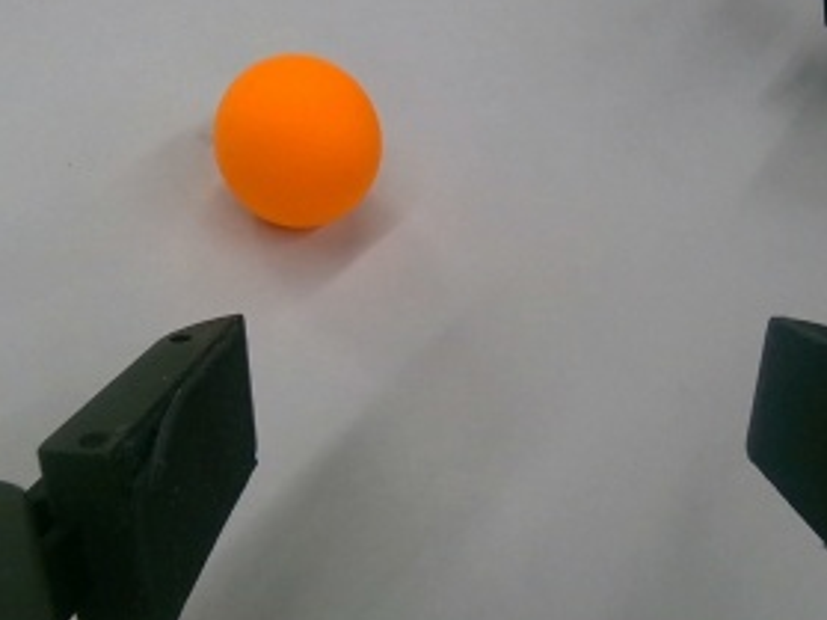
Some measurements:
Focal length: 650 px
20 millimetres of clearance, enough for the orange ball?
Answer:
no
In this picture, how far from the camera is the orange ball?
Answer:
approximately 143 millimetres
